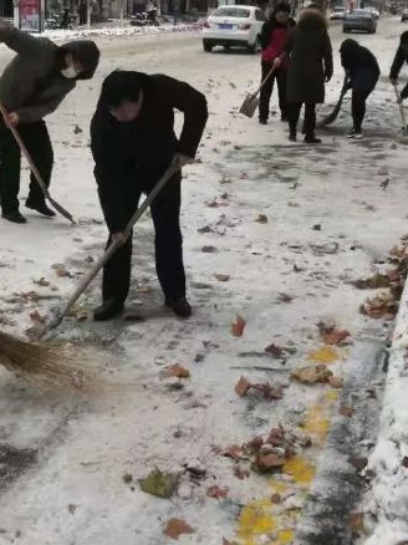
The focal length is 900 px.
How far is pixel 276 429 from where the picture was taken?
395 centimetres

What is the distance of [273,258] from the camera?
21.5 feet

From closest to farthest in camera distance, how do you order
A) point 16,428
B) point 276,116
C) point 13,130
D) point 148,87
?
point 16,428
point 148,87
point 13,130
point 276,116

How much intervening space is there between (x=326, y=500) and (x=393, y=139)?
9.36 m

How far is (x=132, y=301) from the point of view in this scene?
18.1 ft

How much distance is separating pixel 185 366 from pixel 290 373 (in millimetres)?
529

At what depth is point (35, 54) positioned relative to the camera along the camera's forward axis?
264 inches

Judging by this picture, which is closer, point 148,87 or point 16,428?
point 16,428

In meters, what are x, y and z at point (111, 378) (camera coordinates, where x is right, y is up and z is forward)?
(-0.46, -0.52, 4.40)

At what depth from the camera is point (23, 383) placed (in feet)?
14.2

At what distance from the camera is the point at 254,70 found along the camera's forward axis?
2297cm

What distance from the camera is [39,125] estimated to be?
7.17 meters

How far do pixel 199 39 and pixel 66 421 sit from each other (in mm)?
38045

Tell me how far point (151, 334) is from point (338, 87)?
1423 centimetres

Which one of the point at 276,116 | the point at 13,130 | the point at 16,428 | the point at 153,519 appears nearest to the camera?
the point at 153,519

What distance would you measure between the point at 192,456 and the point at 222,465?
0.45 feet

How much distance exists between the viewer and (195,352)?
15.7 ft

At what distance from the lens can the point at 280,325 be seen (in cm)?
523

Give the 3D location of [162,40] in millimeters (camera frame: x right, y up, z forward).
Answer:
(-1734, 9590, 36759)

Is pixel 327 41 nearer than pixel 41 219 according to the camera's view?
No

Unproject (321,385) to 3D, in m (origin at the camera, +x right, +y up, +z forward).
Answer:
(0.57, -0.55, 4.47)

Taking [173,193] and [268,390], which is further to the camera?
[173,193]

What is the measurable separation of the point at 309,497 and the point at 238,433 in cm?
55
